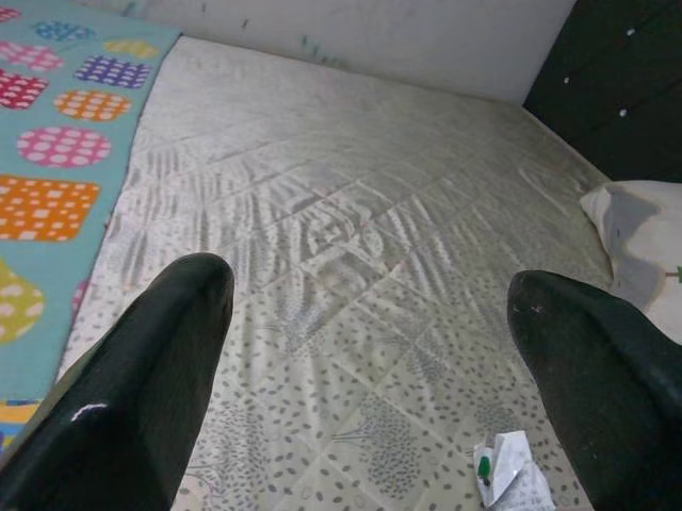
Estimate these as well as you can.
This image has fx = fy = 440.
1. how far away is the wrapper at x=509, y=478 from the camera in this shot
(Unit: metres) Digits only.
0.408
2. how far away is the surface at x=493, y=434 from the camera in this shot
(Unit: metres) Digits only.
0.485
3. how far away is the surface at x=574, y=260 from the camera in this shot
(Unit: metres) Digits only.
0.845
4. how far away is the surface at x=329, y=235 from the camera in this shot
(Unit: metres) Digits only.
0.691
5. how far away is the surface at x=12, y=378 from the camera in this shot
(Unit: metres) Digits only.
0.397
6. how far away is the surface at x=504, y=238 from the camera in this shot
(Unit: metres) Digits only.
0.830
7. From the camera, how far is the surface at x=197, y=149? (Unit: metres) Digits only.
0.784
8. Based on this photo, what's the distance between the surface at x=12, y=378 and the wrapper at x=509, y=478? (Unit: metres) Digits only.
0.472
